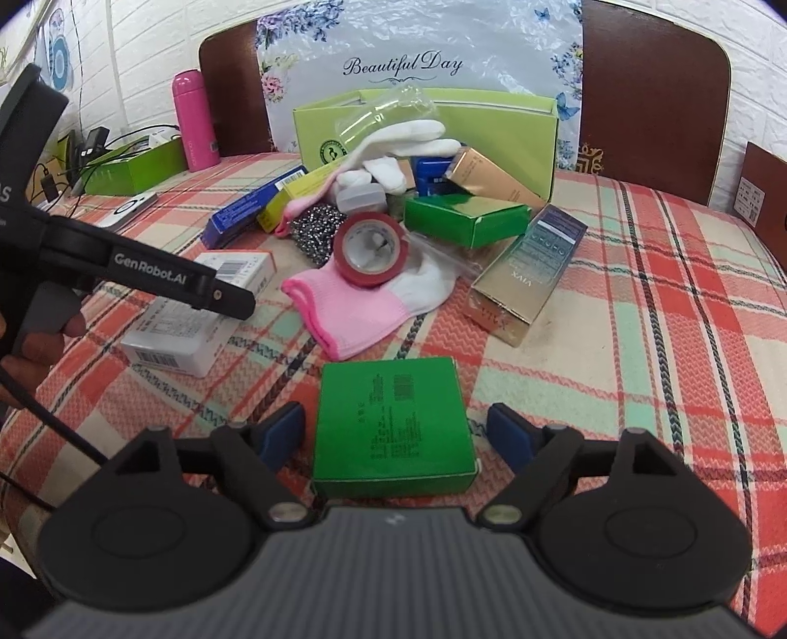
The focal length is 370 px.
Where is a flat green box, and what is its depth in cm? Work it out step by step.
Location: (393, 422)
Edges: (315, 433), (468, 424)
Apparent size = √((468 − 315)² + (433 − 424)²) = 153 px
Real size ≈ 5.6 cm
Distance from the camera = focal length × real size ÷ apparent size = 370 × 5.6 ÷ 153 = 13.5 cm
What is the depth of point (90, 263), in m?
0.099
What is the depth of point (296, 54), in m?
0.434
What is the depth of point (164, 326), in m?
0.189
